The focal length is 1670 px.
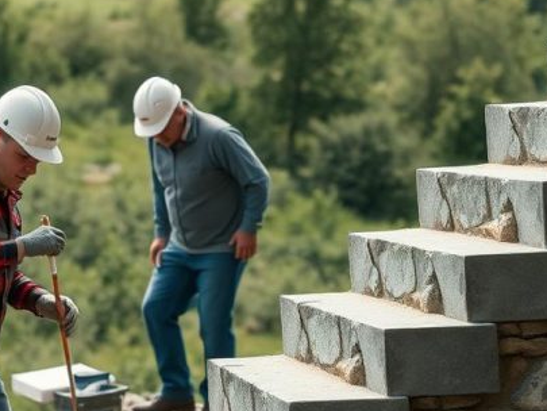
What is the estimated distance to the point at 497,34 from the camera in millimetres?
47487

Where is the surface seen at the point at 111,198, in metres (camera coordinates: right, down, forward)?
(-3.22, -0.15, 33.09)

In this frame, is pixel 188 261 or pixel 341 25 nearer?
pixel 188 261

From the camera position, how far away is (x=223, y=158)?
868 centimetres

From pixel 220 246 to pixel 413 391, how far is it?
3.33m

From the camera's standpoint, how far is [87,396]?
31.3ft

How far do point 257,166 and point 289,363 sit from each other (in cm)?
259

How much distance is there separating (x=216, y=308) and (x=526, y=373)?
3273 millimetres

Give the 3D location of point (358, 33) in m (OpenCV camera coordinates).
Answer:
(2.32, -4.69, 45.58)

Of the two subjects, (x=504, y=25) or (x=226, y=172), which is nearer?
(x=226, y=172)

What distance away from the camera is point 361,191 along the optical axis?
40.4 m

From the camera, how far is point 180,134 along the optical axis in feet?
28.3

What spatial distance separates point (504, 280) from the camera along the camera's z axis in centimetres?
561

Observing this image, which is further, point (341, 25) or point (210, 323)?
point (341, 25)

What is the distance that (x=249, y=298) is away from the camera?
87.3 ft

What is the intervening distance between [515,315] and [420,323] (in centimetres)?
32

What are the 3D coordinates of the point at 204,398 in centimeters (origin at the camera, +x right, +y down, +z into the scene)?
(-41, 114, 990)

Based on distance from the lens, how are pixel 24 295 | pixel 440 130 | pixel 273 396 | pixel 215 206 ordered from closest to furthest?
pixel 273 396
pixel 24 295
pixel 215 206
pixel 440 130

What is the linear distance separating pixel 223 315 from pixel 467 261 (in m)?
3.38

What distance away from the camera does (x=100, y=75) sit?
46.6m

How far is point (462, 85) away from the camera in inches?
1763

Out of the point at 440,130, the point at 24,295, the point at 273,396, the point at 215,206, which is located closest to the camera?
the point at 273,396

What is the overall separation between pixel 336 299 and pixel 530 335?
868mm
